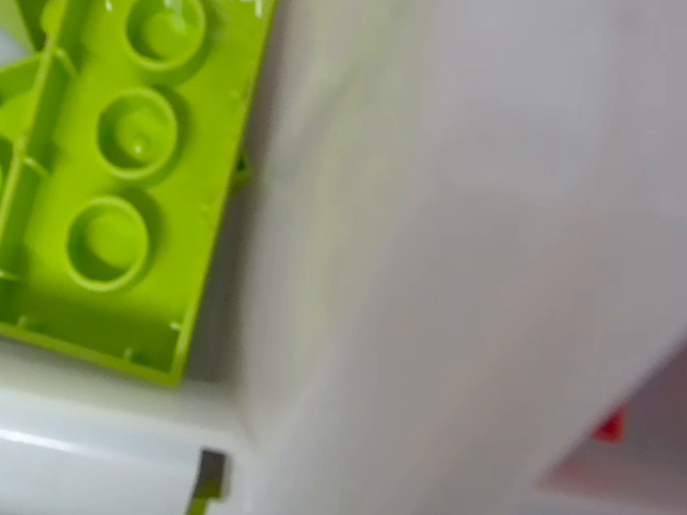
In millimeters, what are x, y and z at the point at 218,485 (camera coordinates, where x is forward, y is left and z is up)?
(56, 13, -23)

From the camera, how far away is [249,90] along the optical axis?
0.079 metres

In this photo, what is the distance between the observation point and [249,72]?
3.18 inches

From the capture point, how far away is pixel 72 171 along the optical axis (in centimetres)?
7.4

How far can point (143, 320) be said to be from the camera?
7.3 cm

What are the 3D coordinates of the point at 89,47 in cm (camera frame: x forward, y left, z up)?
(7.7, 3.9, 3.1)

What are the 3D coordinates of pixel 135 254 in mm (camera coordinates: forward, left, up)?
(75, 31, 0)

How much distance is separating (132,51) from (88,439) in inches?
2.04

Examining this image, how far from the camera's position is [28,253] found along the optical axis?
7.0 centimetres

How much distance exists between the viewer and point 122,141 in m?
0.078

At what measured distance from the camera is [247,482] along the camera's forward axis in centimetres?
5.3

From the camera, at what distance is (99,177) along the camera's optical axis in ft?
0.246

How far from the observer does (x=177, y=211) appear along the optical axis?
77mm
